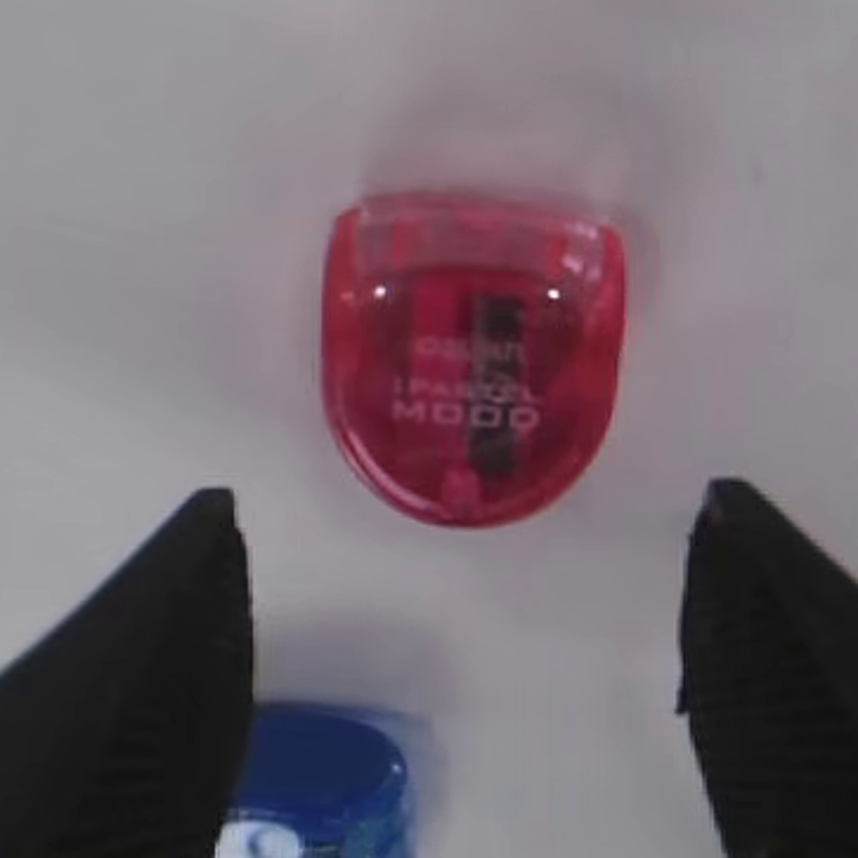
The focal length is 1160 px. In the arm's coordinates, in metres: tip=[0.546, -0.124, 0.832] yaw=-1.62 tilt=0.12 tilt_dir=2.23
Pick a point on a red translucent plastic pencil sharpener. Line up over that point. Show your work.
Red translucent plastic pencil sharpener: at (473, 358)
Spot straight below the gripper: (471, 405)
Error right in the picture ~ 0.001 m
Error up in the picture ~ 0.006 m
Picture right, in the arm's axes = (cos(yaw), sin(yaw)) = (cos(-1.62), sin(-1.62)) = (-0.049, -0.999)
Picture up, in the arm's axes = (-sin(yaw), cos(yaw)) = (0.999, -0.049)
Move = error right * picture right + error up * picture up = 0.001 * (-0.049, -0.999) + 0.006 * (0.999, -0.049) = (0.006, -0.001) m
New position = tip + move = (0.546, -0.124) + (0.006, -0.001) = (0.552, -0.125) m
Distance to move = sqrt(0.006**2 + (-0.001)**2) = 0.006 m
Lined up to begin with (within 0.02 m)? 0.006 < 0.02, so yes
